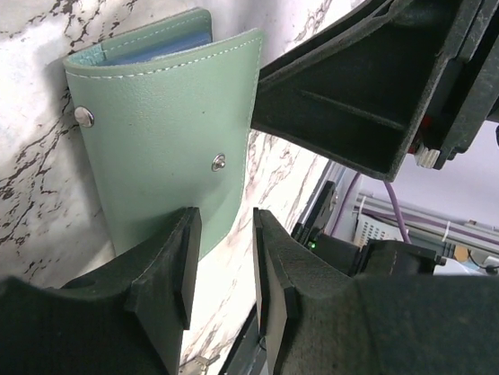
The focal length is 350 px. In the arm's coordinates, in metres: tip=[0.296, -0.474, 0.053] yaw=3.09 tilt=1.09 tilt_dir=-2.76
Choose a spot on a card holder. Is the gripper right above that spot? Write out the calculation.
Card holder: pixel (162, 95)
Where the gripper would land: (205, 210)
Error right in the image ≈ -0.022 m
Error up in the image ≈ 0.056 m
Image right, in the arm's axes = (cos(yaw), sin(yaw)) = (cos(3.09), sin(3.09)) = (-0.999, 0.052)
Image up, in the arm's axes = (-sin(yaw), cos(yaw)) = (-0.052, -0.999)
Move = error right · image right + error up · image up = -0.022 · (-0.999, 0.052) + 0.056 · (-0.052, -0.999) = (0.019, -0.057) m
Target = tip + move = (0.296, -0.474) + (0.019, -0.057) = (0.315, -0.531) m
Distance to move = √(0.019² + (-0.057)²) = 0.060 m
Lined up (within 0.02 m)? 0.060 ≥ 0.02, so no
